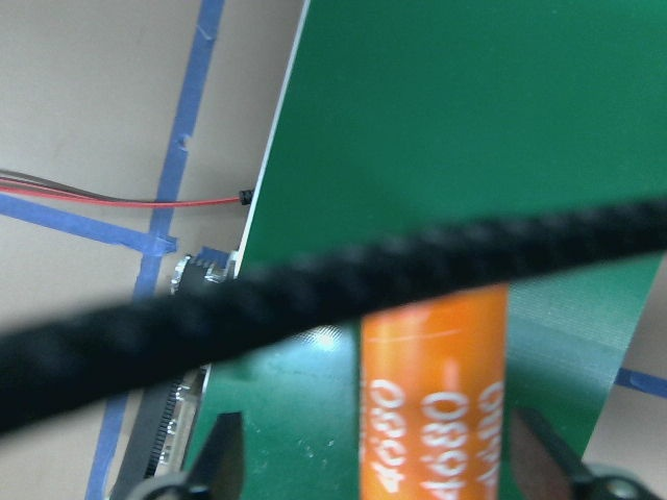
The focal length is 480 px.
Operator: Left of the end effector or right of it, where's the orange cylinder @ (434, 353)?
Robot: right
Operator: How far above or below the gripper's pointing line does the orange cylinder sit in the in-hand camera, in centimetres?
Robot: 3.5 up
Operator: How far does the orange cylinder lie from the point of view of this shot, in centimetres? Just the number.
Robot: 12.4
